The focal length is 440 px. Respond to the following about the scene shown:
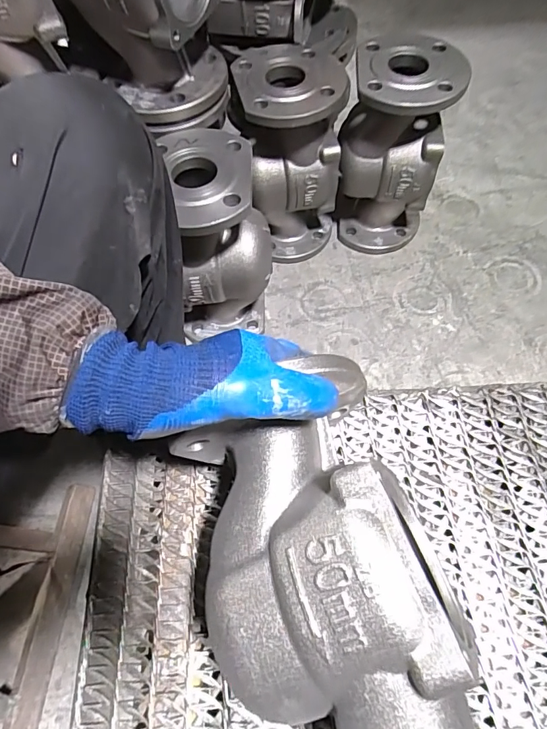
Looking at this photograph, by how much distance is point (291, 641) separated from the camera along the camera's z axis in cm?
24.0

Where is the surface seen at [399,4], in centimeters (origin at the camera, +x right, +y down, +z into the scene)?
(31.2, -88.9, 109.1)

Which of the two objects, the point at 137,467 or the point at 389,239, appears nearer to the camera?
the point at 137,467

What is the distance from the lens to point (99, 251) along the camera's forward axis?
0.298 meters

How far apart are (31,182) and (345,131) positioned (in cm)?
50.0

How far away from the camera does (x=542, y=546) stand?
381mm

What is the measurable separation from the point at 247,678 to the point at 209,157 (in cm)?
49.1

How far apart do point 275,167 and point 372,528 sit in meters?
0.535

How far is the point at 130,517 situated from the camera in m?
0.400

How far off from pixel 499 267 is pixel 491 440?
0.432 m

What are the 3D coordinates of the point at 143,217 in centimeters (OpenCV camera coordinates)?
(-8.8, -9.9, 29.7)

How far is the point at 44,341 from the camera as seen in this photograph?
9.01 inches

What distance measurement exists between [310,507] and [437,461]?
19.9cm

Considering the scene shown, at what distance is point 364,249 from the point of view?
0.759m

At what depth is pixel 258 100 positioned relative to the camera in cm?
53.5

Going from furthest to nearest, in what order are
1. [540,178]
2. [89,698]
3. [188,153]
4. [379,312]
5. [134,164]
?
1. [540,178]
2. [379,312]
3. [188,153]
4. [89,698]
5. [134,164]

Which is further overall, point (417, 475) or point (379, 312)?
point (379, 312)

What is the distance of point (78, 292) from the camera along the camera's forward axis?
240 millimetres

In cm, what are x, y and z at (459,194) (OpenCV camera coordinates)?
(34.5, -31.5, 81.8)

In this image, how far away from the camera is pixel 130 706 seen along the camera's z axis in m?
0.337

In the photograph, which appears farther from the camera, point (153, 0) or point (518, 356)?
point (518, 356)

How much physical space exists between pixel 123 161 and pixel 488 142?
835 mm

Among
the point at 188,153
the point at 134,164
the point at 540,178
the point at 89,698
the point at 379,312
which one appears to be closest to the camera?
the point at 134,164
